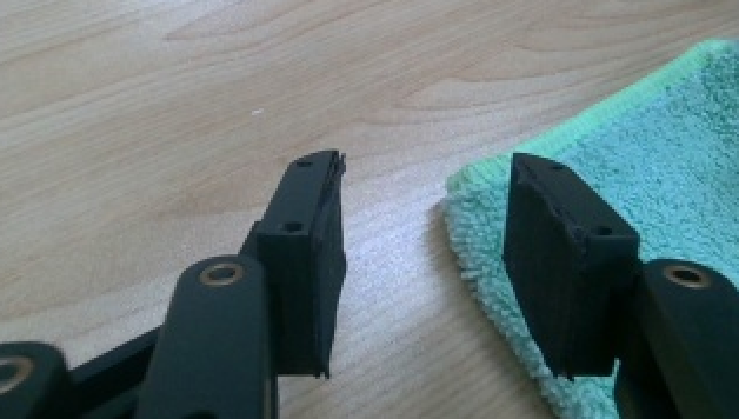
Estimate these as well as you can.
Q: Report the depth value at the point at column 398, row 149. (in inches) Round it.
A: 6 in.
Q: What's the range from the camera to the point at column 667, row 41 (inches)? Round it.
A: 7 in.
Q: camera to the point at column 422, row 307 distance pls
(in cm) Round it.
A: 13 cm.
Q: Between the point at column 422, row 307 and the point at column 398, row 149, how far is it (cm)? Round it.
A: 5 cm.
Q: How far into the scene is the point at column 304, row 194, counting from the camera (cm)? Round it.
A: 8 cm.
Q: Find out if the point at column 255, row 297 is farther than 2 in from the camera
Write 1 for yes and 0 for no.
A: 1
